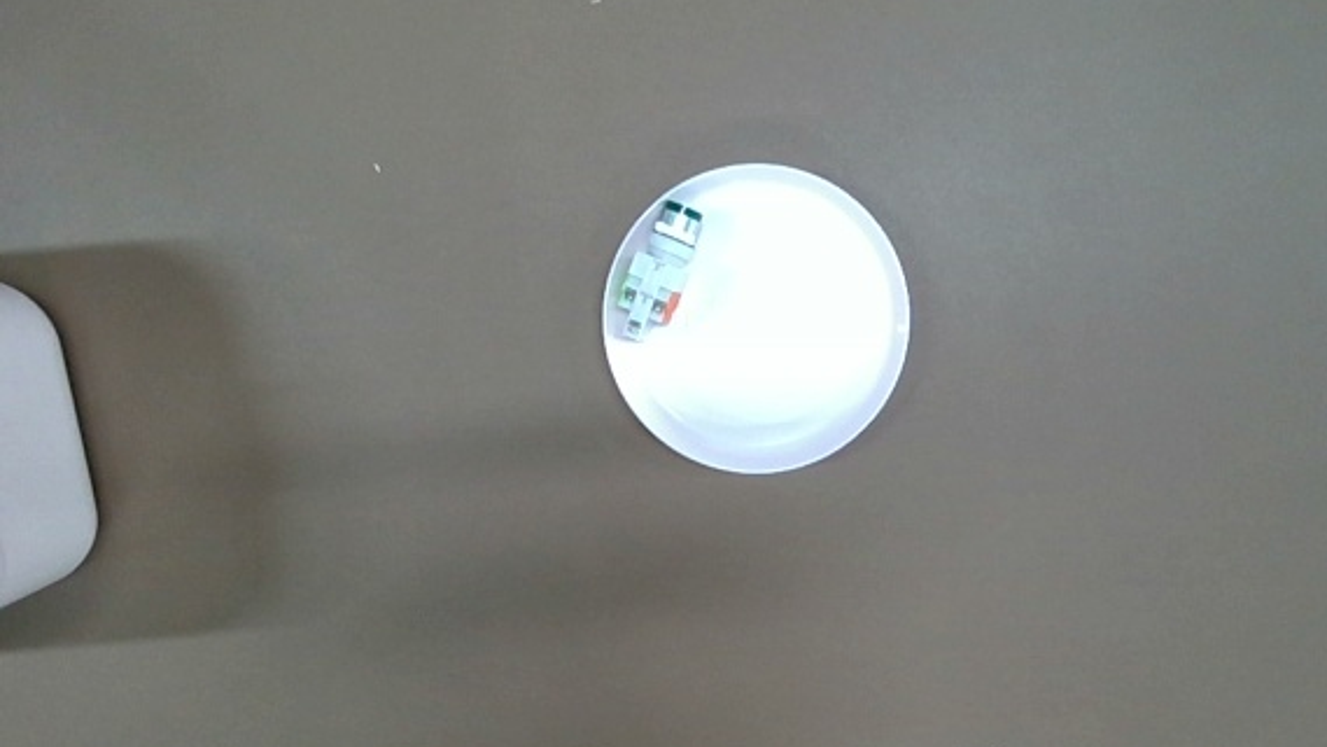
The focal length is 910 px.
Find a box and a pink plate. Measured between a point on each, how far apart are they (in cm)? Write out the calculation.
Box: at (36, 442), depth ≈ 53.5 cm
Pink plate: at (780, 348), depth ≈ 56.1 cm
Gap in the image plane ≈ 45.0 cm
Depth gap = 56.1 − 53.5 = 2.6 cm
Distance = √(gap in the image plane² + depth gap²) = √(45.0² + 2.6²) = 45.1 cm
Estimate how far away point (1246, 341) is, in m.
0.55
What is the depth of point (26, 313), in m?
0.54
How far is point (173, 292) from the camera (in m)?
0.57
